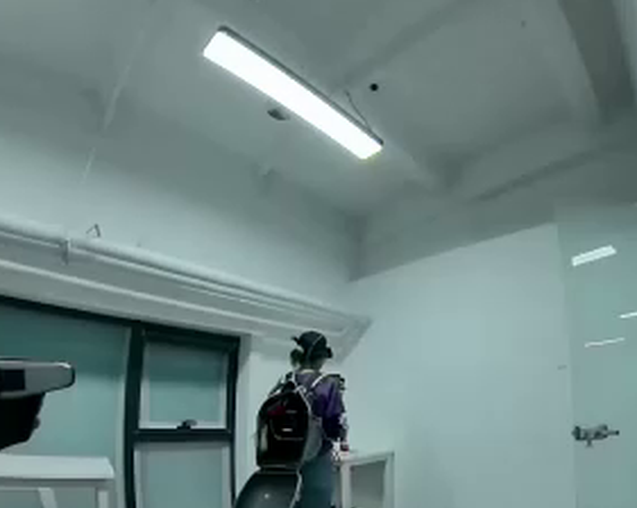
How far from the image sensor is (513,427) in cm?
189.9

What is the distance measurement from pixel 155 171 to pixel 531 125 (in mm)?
3060

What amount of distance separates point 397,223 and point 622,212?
222.6cm

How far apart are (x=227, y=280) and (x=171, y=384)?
1107 millimetres

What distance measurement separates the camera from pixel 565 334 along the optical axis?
1.84 metres

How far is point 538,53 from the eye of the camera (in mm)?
1950

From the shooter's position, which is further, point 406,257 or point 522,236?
point 406,257

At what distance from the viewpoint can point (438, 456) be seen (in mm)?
2302

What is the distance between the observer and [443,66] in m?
2.28

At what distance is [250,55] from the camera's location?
1796 mm

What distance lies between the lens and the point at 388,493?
8.382ft

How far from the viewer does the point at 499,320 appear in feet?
7.49

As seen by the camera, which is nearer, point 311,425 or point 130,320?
point 311,425

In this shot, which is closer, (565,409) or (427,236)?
(565,409)

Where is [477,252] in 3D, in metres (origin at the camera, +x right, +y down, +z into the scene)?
(1.285, -0.054, 2.658)

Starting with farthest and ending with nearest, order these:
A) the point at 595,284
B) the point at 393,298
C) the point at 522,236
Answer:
the point at 393,298, the point at 522,236, the point at 595,284

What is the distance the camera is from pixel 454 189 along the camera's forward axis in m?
3.09

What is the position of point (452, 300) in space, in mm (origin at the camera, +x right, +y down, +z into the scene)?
(1098, 362, 2703)

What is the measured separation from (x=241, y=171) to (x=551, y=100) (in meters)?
2.70

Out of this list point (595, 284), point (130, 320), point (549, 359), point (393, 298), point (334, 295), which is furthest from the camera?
point (334, 295)

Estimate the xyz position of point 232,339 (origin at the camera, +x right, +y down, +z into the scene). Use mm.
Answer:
(-842, 773, 3335)

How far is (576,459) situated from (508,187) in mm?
2236

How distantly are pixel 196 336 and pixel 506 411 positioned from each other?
2716 millimetres
